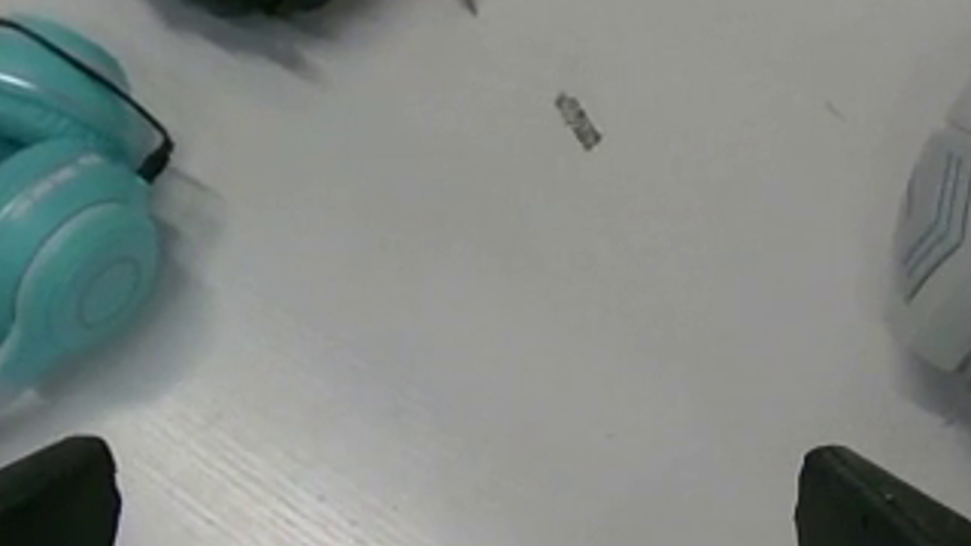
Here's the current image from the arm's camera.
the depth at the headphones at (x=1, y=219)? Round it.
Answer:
Looks like 44 cm.
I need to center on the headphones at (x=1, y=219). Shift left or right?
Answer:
Left, no doubt.
